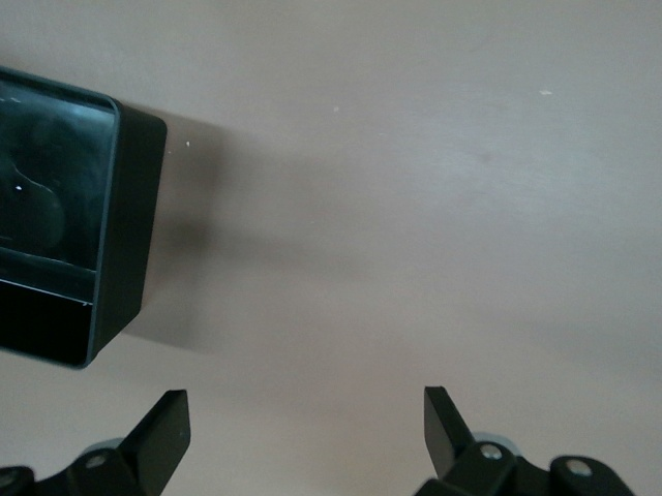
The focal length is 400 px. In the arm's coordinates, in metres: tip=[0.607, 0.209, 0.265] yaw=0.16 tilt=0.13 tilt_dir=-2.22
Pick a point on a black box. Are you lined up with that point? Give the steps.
Black box: pixel (81, 155)
Spot straight below the gripper: (344, 255)
Gap right in the image ≈ -0.270 m
Gap up in the image ≈ 0.107 m
Image right, in the arm's axes = (cos(yaw), sin(yaw)) = (cos(0.16), sin(0.16)) = (0.987, 0.159)
Image up, in the arm's axes = (-sin(yaw), cos(yaw)) = (-0.159, 0.987)
Move = gap right × image right + gap up × image up = -0.270 × (0.987, 0.159) + 0.107 × (-0.159, 0.987) = (-0.284, 0.063) m
Target = tip + move = (0.607, 0.209) + (-0.284, 0.063) = (0.323, 0.272) m
Length of the move = √((-0.284)² + 0.063²) = 0.291 m
Lined up (within 0.02 m)? 0.291 ≥ 0.02, so no
